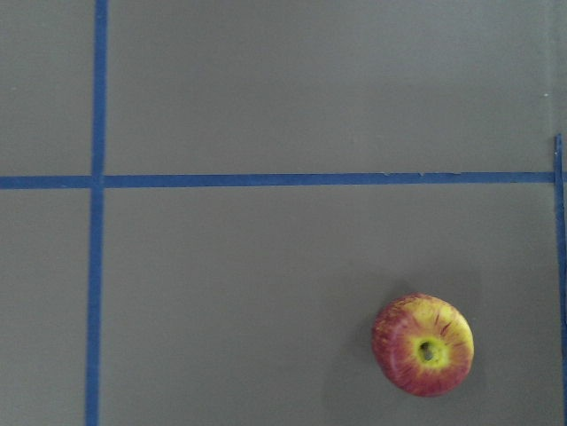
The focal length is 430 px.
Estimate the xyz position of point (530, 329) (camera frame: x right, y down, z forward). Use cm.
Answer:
(17.5, 9.8, 36.3)

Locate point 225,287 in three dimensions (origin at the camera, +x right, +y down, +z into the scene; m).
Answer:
(-0.075, 0.057, 0.335)

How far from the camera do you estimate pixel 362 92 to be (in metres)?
0.358

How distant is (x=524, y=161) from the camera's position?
0.370 meters

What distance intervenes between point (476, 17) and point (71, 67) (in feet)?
1.100

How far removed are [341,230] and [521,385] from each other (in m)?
0.198

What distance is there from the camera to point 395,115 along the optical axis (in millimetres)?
360

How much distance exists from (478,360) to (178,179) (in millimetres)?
282

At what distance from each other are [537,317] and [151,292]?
1.032ft

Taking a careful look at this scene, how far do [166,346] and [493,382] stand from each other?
0.861 feet

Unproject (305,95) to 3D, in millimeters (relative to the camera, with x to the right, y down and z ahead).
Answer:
(-14, -96, 352)

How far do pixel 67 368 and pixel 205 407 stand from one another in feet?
0.346

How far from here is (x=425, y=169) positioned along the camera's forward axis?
0.360 meters

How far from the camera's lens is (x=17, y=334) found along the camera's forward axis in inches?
12.40

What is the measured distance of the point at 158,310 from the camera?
327 mm

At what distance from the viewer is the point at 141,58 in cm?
33.9

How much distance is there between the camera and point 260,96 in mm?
348

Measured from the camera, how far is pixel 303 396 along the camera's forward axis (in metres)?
0.336
